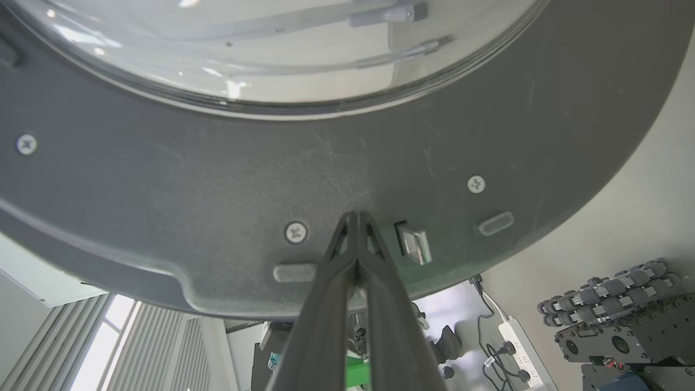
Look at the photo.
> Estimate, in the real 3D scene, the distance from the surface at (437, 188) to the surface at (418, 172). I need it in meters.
Looks like 0.013 meters.
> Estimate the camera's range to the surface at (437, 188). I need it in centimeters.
Depth: 13.8 centimeters.
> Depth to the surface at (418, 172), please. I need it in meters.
0.139 meters from the camera.
